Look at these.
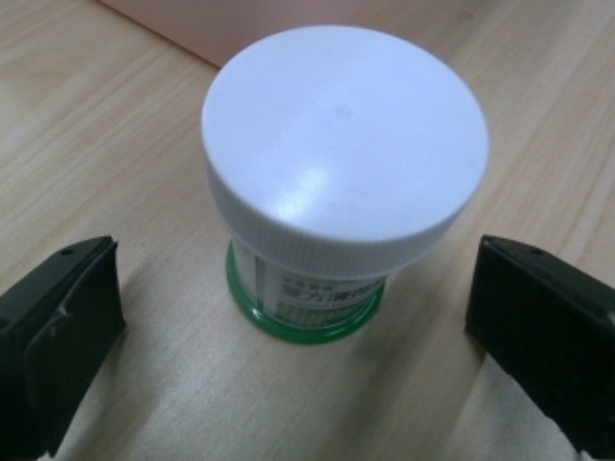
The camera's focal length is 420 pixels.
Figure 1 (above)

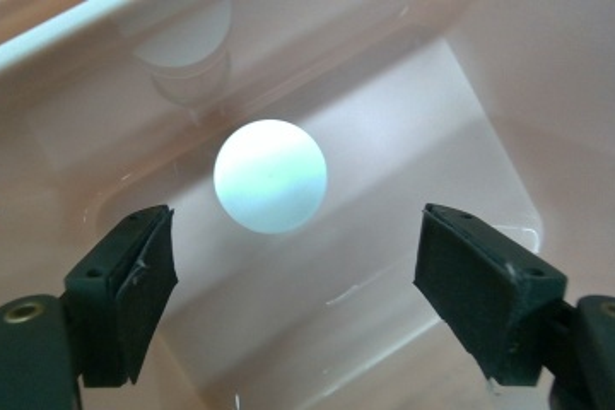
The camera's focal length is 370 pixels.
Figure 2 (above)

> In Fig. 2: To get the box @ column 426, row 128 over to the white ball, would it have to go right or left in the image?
left
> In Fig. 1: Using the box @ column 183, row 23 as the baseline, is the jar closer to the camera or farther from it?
closer
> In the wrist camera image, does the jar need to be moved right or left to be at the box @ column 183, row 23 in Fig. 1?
left
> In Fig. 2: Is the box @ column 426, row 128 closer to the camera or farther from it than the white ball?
farther
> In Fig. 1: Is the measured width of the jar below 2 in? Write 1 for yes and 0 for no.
1
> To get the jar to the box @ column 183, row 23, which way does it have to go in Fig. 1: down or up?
up
